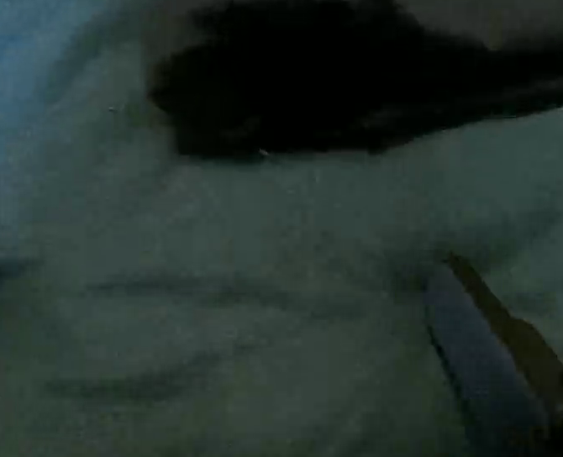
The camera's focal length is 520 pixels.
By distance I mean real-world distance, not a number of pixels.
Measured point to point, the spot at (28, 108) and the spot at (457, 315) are 9.6 centimetres apart.
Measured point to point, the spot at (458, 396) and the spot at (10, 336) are 8.8 centimetres apart.
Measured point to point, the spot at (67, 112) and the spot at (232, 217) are 4.1 centimetres apart.
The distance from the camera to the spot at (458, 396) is 9.7 centimetres.
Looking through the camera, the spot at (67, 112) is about 9.8 centimetres away.
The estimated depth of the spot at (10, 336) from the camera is 8.9 centimetres.
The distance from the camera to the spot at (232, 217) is 9.8 centimetres.
